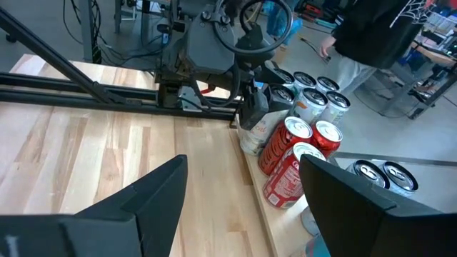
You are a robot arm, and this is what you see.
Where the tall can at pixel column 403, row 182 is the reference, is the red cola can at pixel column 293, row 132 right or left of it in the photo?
Left.
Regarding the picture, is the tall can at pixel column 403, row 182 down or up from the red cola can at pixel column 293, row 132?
Down.
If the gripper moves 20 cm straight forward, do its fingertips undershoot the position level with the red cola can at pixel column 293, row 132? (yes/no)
Yes.
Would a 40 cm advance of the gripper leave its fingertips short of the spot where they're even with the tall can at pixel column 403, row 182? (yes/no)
No.
